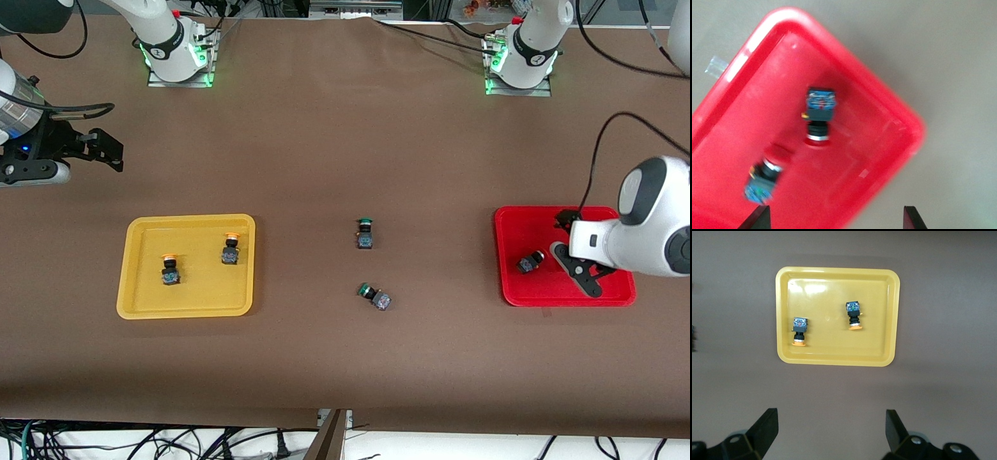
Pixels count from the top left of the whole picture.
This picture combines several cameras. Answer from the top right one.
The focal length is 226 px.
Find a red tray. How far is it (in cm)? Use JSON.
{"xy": [780, 77], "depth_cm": 28.6}
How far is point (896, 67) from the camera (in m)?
0.315
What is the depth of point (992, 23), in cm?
32.3
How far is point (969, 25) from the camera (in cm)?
31.7
